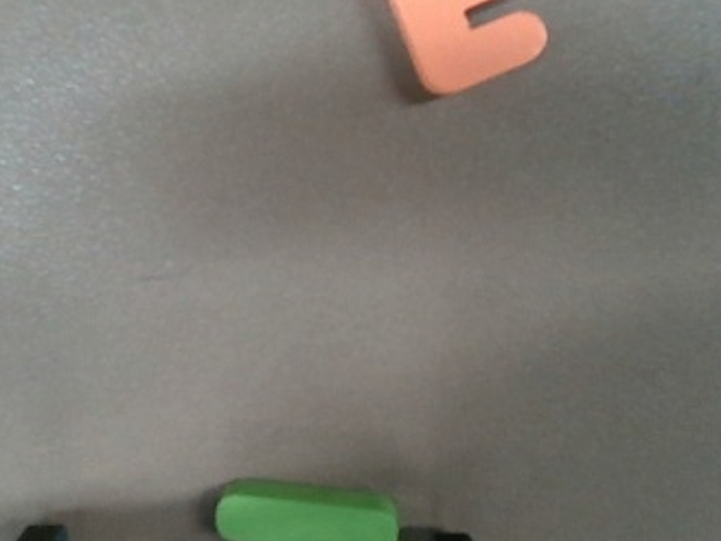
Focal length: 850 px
In the real scene, the spot at pixel (461,143) and the spot at pixel (452,246) are separated by 1.8 cm, point to point.
From where the picture was taken, the spot at pixel (187,134) is about 14.3 cm away.
Measured in 3D, the distance from the spot at pixel (38,185) to the spot at pixel (176,428) is 4.9 cm.
